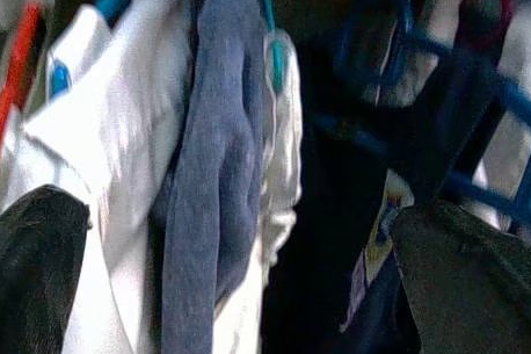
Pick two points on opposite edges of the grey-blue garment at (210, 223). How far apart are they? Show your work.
Physical size ≈ 4.2 cm
Opposite edges: (167, 216), (256, 231)
Size in the image = √((256 - 167)² + (231 - 216)²) = 90 px
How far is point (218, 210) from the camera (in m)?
0.200
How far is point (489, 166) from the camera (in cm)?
24.2
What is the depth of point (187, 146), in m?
0.197
